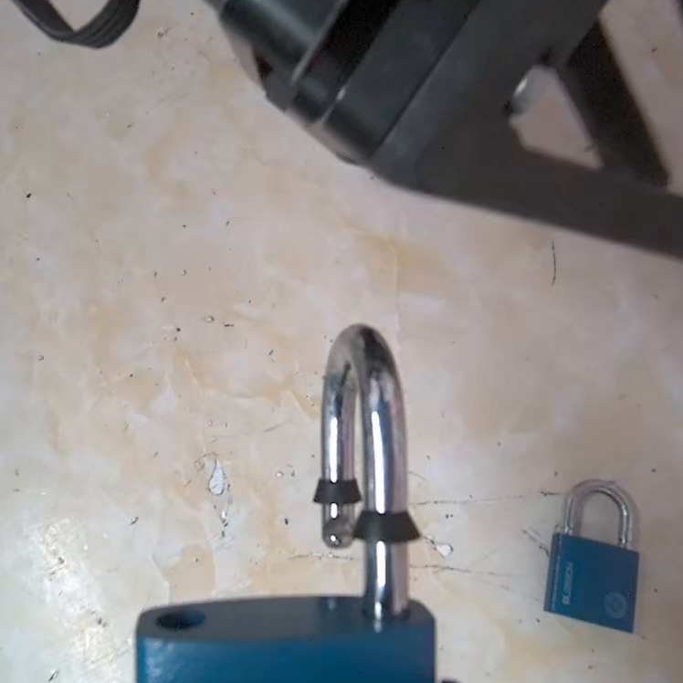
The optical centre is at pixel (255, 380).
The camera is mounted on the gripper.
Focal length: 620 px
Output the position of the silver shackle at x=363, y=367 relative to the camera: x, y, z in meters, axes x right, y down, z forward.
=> (0.014, -0.002, 0.097)
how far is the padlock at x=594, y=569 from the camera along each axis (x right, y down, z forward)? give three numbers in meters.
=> (0.146, 0.081, 0.281)
